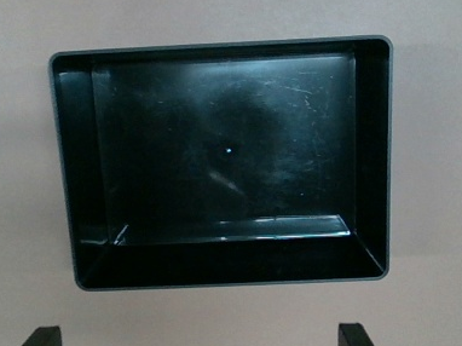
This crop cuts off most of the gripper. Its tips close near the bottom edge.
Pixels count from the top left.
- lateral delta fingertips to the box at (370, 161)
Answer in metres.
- right by 0.166 m
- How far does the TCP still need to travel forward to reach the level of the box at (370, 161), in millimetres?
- approx. 352 mm
